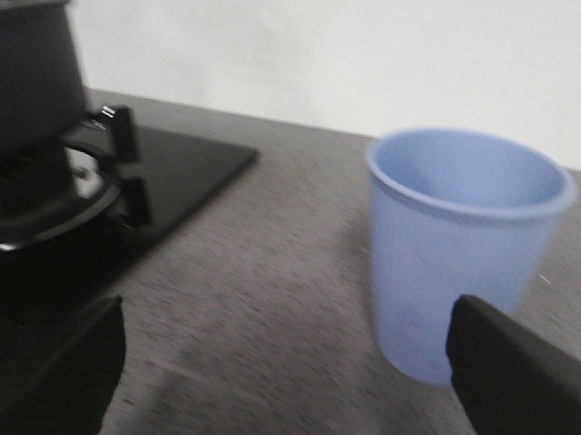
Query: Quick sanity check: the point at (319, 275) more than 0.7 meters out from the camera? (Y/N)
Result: N
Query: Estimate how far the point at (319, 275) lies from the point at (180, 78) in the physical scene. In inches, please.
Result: About 14.9 inches apart.
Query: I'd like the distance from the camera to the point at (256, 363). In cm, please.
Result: That's 23.1 centimeters.
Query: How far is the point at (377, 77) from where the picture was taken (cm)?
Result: I'd say 47.3 centimeters.
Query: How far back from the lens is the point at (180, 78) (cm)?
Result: 56.4 centimeters or so.
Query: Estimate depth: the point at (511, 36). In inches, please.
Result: Close to 16.1 inches.
